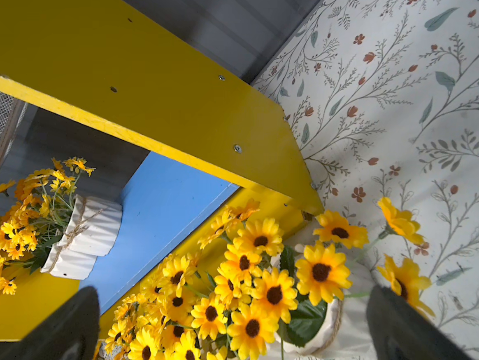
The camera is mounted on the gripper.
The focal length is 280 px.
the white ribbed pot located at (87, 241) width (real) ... 0.081 m
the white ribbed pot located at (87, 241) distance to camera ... 0.479 m
